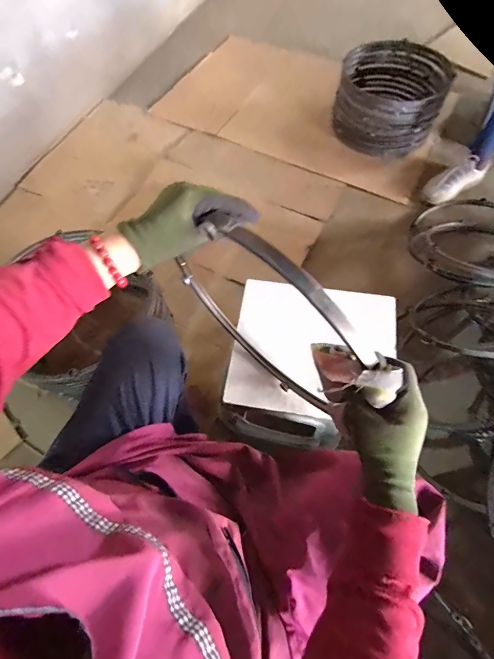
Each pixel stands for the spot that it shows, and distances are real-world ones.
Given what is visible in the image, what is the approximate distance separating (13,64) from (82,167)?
0.375 metres

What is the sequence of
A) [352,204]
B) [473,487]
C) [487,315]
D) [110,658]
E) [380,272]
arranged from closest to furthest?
1. [110,658]
2. [473,487]
3. [487,315]
4. [380,272]
5. [352,204]

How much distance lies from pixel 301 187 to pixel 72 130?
1047mm

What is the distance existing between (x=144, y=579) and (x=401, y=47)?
178.0 centimetres

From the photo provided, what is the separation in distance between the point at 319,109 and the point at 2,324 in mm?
1472

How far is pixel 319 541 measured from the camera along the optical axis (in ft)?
1.302

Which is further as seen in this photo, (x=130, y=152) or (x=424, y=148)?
(x=130, y=152)

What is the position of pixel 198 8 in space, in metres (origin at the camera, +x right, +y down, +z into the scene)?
(-0.270, -1.772, 1.848)

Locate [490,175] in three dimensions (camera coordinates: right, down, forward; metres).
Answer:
(0.956, -0.606, 1.314)

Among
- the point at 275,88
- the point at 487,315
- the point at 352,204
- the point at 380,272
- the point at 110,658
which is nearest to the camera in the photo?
the point at 110,658

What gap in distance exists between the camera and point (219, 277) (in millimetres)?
1112

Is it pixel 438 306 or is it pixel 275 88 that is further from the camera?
pixel 275 88

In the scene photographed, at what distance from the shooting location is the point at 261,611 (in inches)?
14.78

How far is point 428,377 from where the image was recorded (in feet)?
3.031

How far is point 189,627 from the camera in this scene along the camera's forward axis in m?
0.232

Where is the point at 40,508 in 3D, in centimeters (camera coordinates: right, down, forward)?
(-14.7, 12.8, 23.9)

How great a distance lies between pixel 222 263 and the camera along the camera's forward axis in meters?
1.108

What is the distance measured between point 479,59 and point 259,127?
107.0cm

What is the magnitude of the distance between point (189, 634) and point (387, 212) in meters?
1.291

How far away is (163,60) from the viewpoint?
5.512ft

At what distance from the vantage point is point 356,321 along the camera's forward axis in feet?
2.379

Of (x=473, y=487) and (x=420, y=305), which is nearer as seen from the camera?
(x=473, y=487)

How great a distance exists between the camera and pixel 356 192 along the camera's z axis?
1242mm
